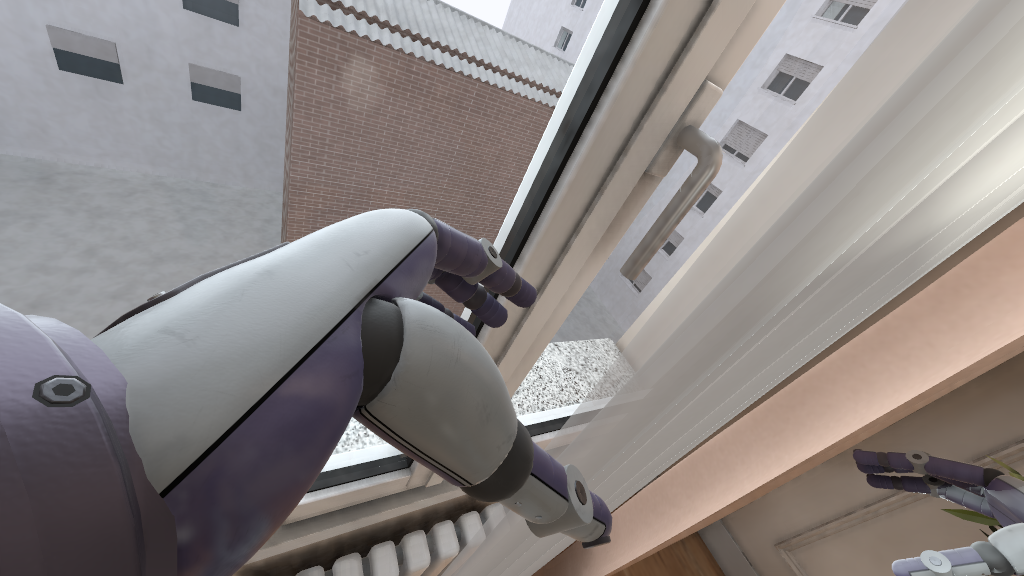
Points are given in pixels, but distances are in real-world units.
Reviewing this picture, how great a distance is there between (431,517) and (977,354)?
35.82 inches

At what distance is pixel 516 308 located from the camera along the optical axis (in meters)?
0.412

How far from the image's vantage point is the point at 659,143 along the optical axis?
311mm

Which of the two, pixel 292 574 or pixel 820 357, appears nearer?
pixel 292 574

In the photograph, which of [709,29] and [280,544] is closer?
[709,29]

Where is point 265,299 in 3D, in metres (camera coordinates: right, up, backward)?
(-0.042, -0.002, -0.063)

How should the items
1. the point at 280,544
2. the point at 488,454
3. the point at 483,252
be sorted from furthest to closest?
the point at 280,544 → the point at 483,252 → the point at 488,454

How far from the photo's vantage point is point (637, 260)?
343 mm

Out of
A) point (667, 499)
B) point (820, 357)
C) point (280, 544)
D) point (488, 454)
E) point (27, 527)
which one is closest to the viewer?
point (27, 527)

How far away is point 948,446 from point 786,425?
1.130 meters

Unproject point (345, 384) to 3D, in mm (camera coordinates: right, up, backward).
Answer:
(-30, -17, -67)

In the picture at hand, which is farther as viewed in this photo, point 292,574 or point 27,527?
point 292,574

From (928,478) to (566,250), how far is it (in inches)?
19.20

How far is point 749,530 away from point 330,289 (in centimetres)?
204.7

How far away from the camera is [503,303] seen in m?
0.399

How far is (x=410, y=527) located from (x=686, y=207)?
877 millimetres

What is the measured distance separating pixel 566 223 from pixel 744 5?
19.6cm

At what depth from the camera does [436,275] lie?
188 millimetres

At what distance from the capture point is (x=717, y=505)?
53.2 cm

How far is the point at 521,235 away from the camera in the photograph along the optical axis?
0.361 metres

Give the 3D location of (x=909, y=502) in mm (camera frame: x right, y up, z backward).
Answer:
(1238, -668, -1150)

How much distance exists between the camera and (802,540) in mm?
1373

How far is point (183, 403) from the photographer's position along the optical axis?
0.047 metres
